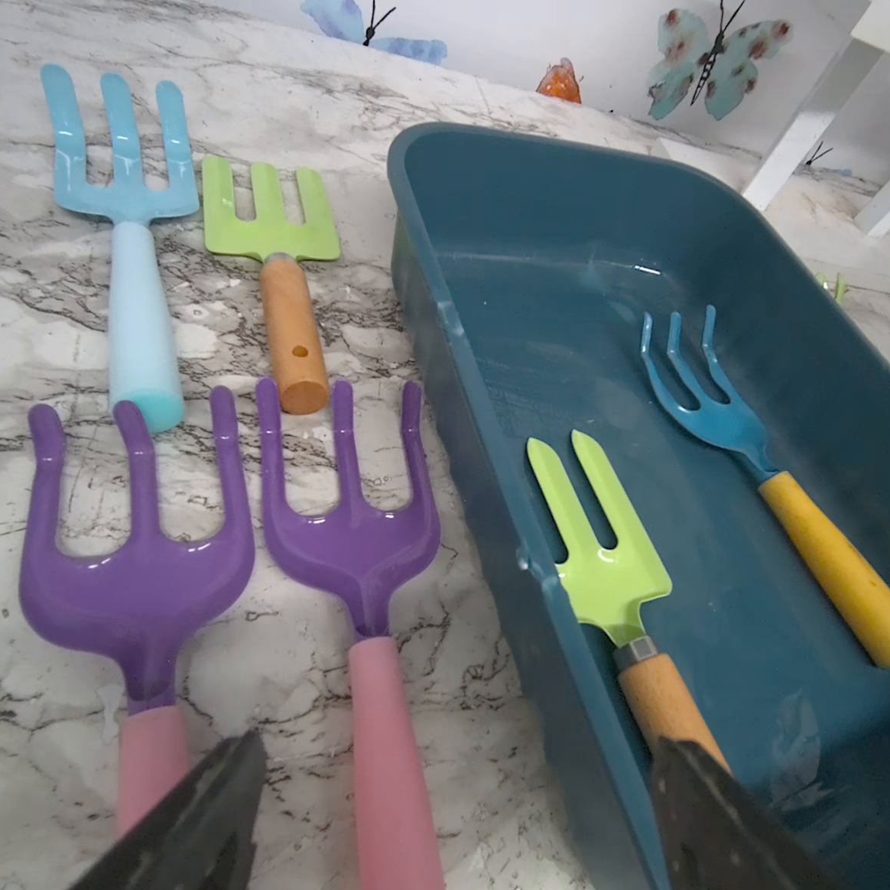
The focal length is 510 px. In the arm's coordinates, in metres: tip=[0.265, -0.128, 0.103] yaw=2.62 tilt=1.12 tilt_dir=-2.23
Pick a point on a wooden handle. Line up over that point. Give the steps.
Wooden handle: pixel (667, 703)
Going straight down, the gripper lands at: (385, 798)
Offset right in the picture ≈ 0.101 m
Offset up in the picture ≈ 0.031 m
Picture right, in the arm's axes = (cos(yaw), sin(yaw)) = (cos(2.62), sin(2.62)) = (-0.867, 0.498)
Picture up, in the arm's axes = (-sin(yaw), cos(yaw)) = (-0.498, -0.867)
Move = offset right × picture right + offset up × picture up = 0.101 × (-0.867, 0.498) + 0.031 × (-0.498, -0.867) = (-0.103, 0.023) m
Goal = tip + move = (0.265, -0.128) + (-0.103, 0.023) = (0.162, -0.105) m
Distance to move = √((-0.103)² + 0.023²) = 0.106 m
Lined up to begin with (within 0.02 m)? 0.106 ≥ 0.02, so no
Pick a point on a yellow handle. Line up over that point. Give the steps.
Yellow handle: pixel (843, 566)
Going straight down, the gripper lands at: (385, 798)
Offset right in the picture ≈ 0.215 m
Offset up in the picture ≈ 0.095 m
Picture right, in the arm's axes = (cos(yaw), sin(yaw)) = (cos(2.62), sin(2.62)) = (-0.867, 0.498)
Picture up, in the arm's axes = (-sin(yaw), cos(yaw)) = (-0.498, -0.867)
Move = offset right × picture right + offset up × picture up = 0.215 × (-0.867, 0.498) + 0.095 × (-0.498, -0.867) = (-0.234, 0.025) m
Goal = tip + move = (0.265, -0.128) + (-0.234, 0.025) = (0.031, -0.103) m
Distance to move = √((-0.234)² + 0.025²) = 0.235 m
Lined up to begin with (within 0.02 m)? 0.235 ≥ 0.02, so no
